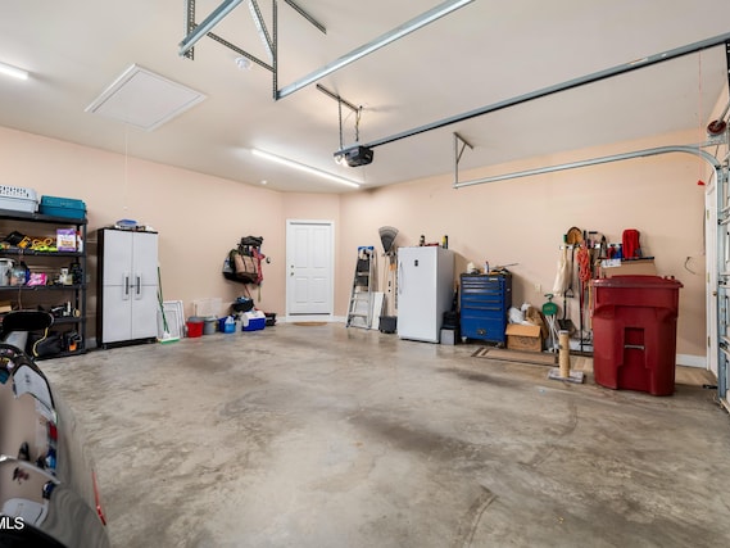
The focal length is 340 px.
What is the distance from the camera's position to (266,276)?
24.5ft

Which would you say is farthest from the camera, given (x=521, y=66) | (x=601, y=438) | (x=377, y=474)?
(x=521, y=66)

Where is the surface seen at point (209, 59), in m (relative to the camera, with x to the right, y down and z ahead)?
(-1.38, -1.90, 2.99)

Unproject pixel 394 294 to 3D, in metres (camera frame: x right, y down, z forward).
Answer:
(0.62, 0.43, 6.95)

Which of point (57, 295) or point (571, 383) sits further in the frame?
point (57, 295)

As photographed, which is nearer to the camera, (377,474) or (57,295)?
(377,474)

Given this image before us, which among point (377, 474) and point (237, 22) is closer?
point (377, 474)

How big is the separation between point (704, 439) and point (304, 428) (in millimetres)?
2795

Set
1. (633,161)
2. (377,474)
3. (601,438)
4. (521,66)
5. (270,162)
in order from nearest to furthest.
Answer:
1. (377,474)
2. (601,438)
3. (521,66)
4. (633,161)
5. (270,162)

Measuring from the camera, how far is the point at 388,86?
3.39m

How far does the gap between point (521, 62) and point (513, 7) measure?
699 millimetres

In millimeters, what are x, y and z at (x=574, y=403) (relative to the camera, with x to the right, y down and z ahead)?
(1837, 1139, 2926)

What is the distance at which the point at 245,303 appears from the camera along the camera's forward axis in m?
6.72

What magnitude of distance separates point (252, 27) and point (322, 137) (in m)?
1.99

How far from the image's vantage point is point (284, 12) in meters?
2.47

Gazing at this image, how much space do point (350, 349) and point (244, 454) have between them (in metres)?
2.98

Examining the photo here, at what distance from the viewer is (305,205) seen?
7.82 metres

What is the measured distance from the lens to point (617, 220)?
4.65 meters

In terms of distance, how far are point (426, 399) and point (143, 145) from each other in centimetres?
533

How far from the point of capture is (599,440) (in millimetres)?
2274

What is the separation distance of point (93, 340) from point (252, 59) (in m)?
4.85

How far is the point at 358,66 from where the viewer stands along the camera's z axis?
3.06m

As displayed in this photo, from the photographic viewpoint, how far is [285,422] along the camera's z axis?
100 inches
